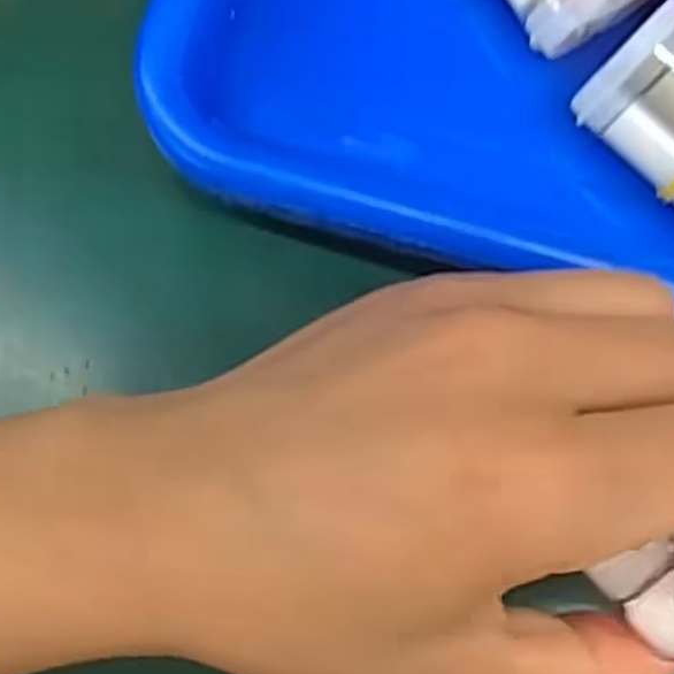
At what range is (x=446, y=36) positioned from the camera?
25.4 centimetres

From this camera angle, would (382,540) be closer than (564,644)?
Yes

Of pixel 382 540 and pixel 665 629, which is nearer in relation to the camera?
pixel 382 540

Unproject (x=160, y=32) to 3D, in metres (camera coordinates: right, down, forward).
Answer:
(-0.042, -0.072, 0.212)

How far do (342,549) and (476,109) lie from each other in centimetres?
14.4

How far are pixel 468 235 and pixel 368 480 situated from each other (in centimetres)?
8.9

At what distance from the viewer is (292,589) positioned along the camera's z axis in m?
0.151

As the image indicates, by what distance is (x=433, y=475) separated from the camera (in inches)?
5.56

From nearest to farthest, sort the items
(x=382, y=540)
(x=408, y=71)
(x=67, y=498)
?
1. (x=382, y=540)
2. (x=67, y=498)
3. (x=408, y=71)

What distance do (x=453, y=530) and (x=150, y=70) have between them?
130 mm

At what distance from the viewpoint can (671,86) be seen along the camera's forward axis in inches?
8.26

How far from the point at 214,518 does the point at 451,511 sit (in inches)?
1.61

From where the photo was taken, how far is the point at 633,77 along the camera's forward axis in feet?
0.696

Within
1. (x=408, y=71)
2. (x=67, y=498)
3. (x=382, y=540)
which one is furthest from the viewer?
(x=408, y=71)

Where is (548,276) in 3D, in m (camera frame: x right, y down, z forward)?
(0.040, -0.012, 0.180)

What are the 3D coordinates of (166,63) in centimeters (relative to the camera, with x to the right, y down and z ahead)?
(-4.0, -6.5, 21.2)

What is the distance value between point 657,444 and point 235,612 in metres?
0.073

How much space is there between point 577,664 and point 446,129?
0.134 m

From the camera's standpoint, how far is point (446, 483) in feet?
0.460

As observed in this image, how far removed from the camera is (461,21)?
25.5cm

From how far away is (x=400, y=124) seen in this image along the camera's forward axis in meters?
0.243

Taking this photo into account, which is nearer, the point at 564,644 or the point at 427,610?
the point at 427,610

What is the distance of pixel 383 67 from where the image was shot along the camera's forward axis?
9.74 inches
